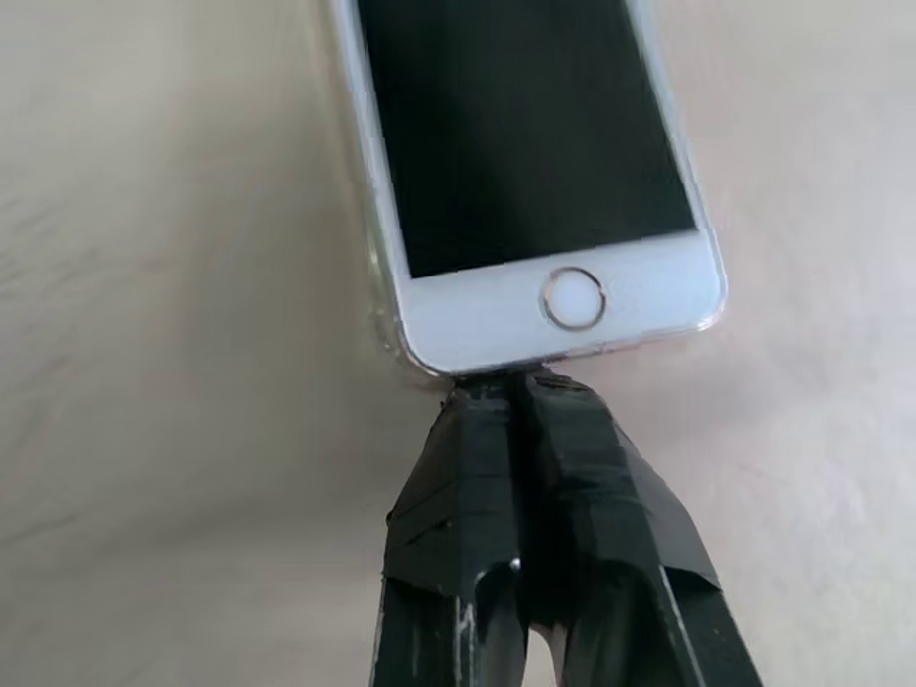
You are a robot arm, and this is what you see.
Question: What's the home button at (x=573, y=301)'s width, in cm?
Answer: The home button at (x=573, y=301): about 1.1 cm.

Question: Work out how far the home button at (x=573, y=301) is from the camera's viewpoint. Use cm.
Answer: It's about 9.7 cm away.

